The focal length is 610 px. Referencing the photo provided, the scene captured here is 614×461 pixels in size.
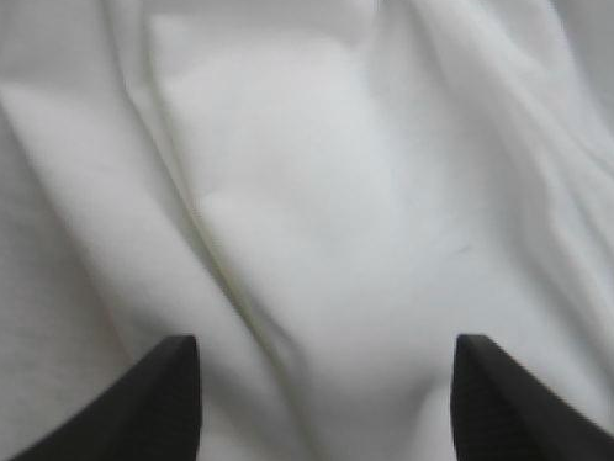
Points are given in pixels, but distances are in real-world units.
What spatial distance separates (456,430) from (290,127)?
75 millimetres

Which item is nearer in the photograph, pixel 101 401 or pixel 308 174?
pixel 101 401

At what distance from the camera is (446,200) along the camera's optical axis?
15.1cm

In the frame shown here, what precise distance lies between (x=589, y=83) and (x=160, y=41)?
0.105 meters

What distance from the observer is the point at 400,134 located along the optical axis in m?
0.150

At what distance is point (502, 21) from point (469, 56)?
14mm

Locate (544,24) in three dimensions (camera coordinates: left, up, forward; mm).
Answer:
(-58, 51, 147)

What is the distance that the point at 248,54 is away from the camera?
0.144 m

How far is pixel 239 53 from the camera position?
0.143m

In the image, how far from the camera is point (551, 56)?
0.149m

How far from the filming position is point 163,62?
0.138 m

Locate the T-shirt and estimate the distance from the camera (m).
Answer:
(306, 174), 0.143 m

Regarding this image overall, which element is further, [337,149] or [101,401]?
[337,149]

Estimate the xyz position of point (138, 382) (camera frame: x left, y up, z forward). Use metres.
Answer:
(0.026, -0.024, 0.096)

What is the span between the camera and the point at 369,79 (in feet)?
0.487

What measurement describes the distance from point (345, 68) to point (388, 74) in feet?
0.035

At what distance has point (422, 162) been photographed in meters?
0.151
